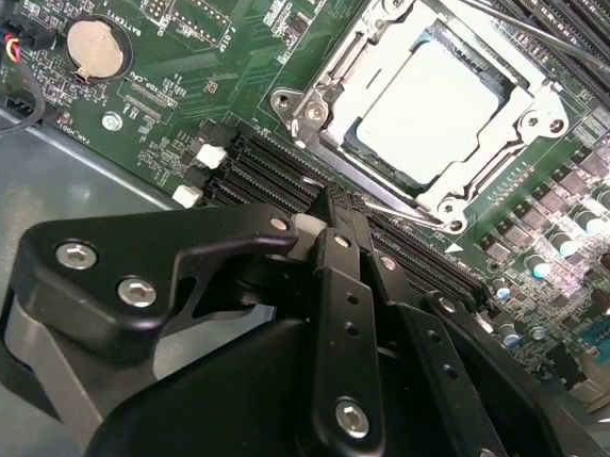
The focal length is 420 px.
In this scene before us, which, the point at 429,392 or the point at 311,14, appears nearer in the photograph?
the point at 429,392

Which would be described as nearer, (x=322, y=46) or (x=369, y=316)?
(x=369, y=316)

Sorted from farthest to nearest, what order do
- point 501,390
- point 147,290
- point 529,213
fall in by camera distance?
1. point 529,213
2. point 501,390
3. point 147,290

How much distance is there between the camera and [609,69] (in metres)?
0.154

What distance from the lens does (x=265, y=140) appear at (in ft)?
0.564

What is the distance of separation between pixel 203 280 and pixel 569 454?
81 millimetres

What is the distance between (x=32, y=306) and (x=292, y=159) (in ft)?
0.398

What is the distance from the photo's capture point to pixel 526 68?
0.155m

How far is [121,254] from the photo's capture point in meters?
0.076

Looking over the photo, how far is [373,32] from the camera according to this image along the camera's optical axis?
0.486ft

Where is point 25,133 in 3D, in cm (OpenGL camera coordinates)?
(-10.8, 3.6, -16.2)

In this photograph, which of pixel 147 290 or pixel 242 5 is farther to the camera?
pixel 242 5

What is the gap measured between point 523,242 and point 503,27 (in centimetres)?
9.4

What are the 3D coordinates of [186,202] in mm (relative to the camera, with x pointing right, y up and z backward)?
(-47, 10, -168)

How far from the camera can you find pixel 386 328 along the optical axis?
0.101 metres

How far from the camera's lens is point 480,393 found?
99 millimetres

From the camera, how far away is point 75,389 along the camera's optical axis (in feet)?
0.206

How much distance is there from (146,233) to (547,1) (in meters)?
0.152

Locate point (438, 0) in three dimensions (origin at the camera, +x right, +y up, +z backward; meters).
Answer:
(0.046, 0.078, -0.145)

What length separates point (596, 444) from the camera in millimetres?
85

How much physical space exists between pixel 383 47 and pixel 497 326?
15.3 centimetres

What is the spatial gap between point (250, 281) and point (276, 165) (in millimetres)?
78

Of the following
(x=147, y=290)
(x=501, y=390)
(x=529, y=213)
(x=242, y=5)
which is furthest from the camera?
(x=529, y=213)
